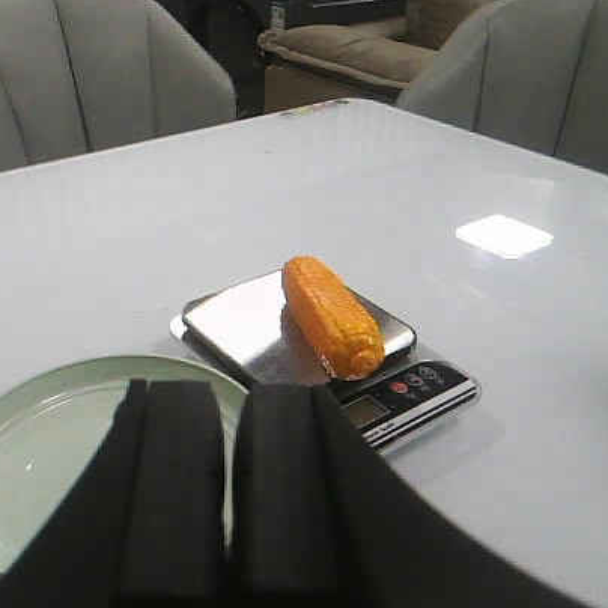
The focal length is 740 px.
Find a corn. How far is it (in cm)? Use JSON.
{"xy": [334, 321], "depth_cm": 48.9}
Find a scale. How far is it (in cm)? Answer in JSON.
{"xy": [240, 328], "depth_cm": 54.7}
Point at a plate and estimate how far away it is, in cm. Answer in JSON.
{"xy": [29, 444], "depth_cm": 47.7}
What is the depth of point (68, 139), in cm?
125.9
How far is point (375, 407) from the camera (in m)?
0.49
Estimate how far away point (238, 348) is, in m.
0.52
